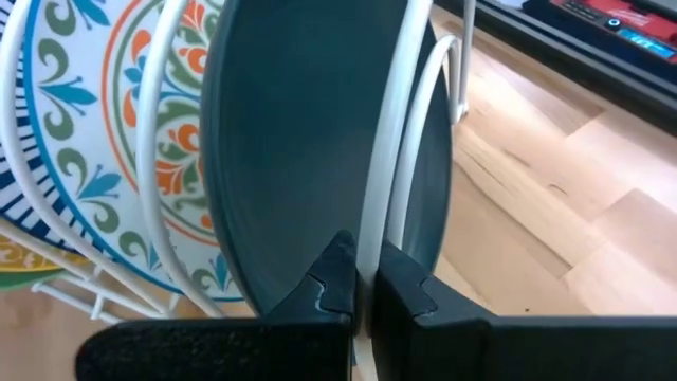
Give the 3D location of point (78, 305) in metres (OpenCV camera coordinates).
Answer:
(-0.184, 0.085, 0.242)

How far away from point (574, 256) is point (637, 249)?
33 mm

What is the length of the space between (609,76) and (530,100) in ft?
0.178

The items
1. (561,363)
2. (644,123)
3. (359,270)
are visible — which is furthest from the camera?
(644,123)

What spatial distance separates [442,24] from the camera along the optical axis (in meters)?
0.318

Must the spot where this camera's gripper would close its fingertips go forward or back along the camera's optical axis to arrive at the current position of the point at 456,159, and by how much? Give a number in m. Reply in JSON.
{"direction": "forward", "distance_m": 0.135}

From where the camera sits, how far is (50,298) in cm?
25.2

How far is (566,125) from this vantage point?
0.785 feet

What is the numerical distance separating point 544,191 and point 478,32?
0.165 m

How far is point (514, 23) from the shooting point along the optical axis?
0.964ft

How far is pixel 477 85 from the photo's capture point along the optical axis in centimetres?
27.4

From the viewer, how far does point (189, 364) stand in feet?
0.114

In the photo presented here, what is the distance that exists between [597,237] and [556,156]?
0.059 m

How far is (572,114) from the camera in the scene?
24.2 cm

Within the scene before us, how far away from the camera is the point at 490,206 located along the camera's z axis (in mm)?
221

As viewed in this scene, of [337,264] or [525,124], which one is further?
[525,124]

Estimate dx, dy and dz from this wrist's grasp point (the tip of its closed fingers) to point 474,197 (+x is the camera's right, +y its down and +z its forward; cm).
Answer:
(8.0, -1.1, 11.7)

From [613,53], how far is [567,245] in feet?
0.533

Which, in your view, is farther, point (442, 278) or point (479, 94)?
point (479, 94)

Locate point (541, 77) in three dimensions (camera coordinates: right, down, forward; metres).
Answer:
(0.159, -0.084, 0.265)

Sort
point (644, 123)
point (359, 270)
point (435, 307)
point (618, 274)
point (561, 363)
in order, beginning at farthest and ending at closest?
point (644, 123)
point (618, 274)
point (359, 270)
point (435, 307)
point (561, 363)

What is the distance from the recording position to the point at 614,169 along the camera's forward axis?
21.6 centimetres

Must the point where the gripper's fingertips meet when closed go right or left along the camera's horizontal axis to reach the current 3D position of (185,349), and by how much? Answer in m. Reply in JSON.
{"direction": "left", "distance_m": 0.026}

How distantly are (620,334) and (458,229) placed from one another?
0.622ft

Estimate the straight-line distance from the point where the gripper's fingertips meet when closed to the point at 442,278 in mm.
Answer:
113

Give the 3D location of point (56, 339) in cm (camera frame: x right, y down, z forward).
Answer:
(-19.4, 10.6, 23.5)

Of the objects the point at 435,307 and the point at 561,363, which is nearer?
the point at 561,363
